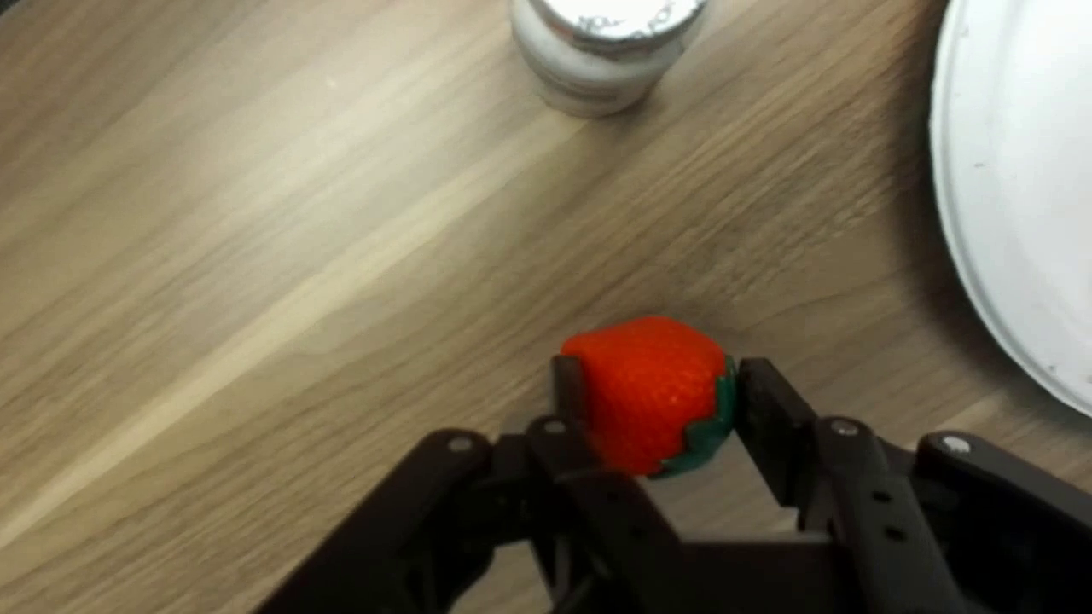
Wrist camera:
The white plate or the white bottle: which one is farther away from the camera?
the white plate

